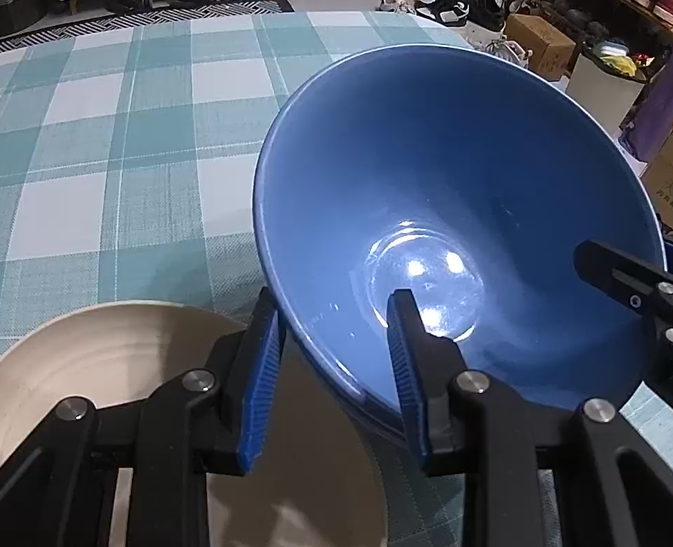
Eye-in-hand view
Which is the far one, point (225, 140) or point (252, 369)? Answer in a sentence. Between point (225, 140) and point (252, 369), the more distant from the lens is point (225, 140).
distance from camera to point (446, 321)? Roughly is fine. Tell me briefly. The z-distance from the camera to point (446, 321) is 209 millimetres.
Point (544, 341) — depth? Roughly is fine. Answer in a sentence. The distance from the camera to point (544, 341) comes out to 186 millimetres.
